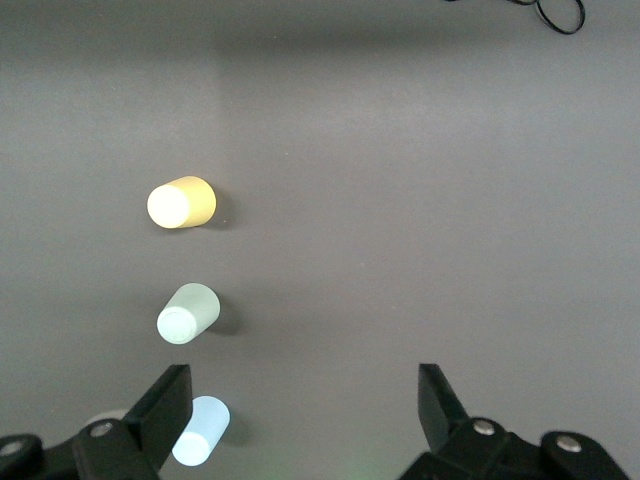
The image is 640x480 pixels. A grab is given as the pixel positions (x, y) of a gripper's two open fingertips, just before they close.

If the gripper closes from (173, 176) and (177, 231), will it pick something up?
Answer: Yes

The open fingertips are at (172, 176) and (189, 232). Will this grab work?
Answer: Yes

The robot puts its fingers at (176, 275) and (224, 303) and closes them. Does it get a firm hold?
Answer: No

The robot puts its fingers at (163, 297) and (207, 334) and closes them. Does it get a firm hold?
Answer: Yes

